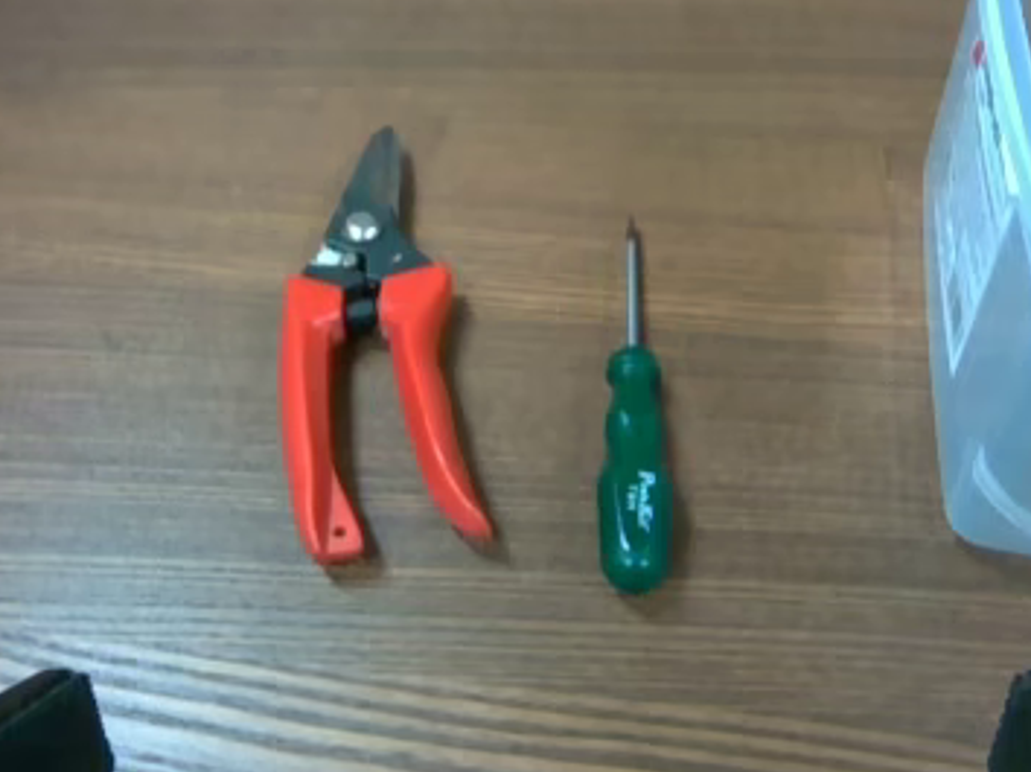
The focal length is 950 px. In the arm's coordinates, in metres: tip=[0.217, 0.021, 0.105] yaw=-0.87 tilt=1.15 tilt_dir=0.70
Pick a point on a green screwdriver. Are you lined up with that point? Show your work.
Green screwdriver: at (633, 438)
Going straight down, the gripper lands: below the picture
Gap right in the picture ≈ 0.020 m
Gap up in the picture ≈ 0.110 m
Picture right, in the arm's axes = (cos(yaw), sin(yaw)) = (cos(-0.87), sin(-0.87)) = (0.645, -0.764)
Picture up, in the arm's axes = (-sin(yaw), cos(yaw)) = (0.764, 0.645)
Move = gap right × picture right + gap up × picture up = 0.020 × (0.645, -0.764) + 0.110 × (0.764, 0.645) = (0.097, 0.056) m
New position = tip + move = (0.217, 0.021) + (0.097, 0.056) = (0.314, 0.077) m
Distance to move = √(0.097² + 0.056²) = 0.112 m
Lined up (within 0.02 m)? 0.112 ≥ 0.02, so no
